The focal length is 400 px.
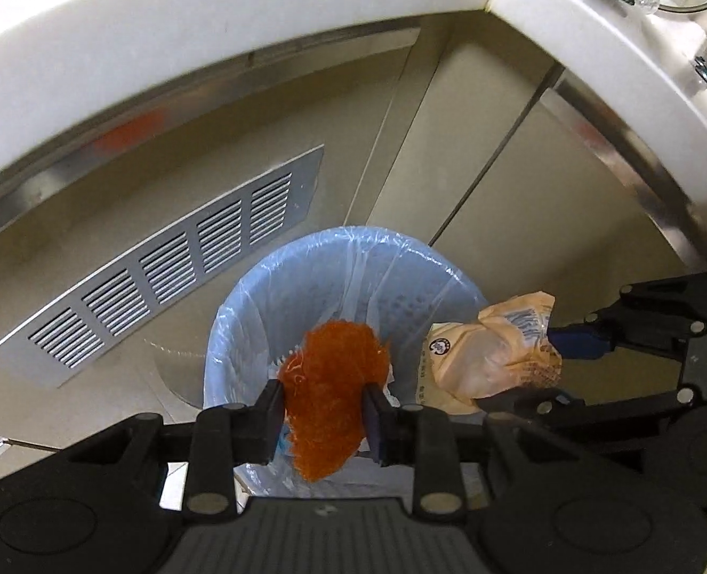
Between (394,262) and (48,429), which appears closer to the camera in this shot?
(48,429)

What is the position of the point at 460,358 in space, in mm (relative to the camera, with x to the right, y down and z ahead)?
(54, 36, 193)

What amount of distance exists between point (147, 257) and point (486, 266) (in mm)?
267

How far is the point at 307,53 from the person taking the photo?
6.13 inches

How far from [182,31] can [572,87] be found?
212mm

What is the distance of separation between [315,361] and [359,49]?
0.15 meters

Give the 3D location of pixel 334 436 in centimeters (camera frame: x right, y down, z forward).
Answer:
(-0.7, 5.5, 14.1)

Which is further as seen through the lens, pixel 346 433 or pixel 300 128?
pixel 300 128

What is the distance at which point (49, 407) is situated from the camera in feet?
0.69

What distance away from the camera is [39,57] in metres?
0.06

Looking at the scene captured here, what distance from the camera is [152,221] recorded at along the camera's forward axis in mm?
172

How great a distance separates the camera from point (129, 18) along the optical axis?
0.223 ft

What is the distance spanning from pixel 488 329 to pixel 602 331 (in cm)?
6.1

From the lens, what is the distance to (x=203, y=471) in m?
0.07

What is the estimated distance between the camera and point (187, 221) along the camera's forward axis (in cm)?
19.3

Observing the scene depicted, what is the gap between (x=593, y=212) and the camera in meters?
0.23

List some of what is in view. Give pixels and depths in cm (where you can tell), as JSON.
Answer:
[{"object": "vent grille", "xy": [165, 276], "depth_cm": 21.6}, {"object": "bin", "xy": [282, 297], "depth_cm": 34.0}, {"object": "orange mesh wad", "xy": [333, 382]}, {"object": "table", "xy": [122, 52], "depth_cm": 7.4}]

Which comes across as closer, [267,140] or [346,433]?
[346,433]
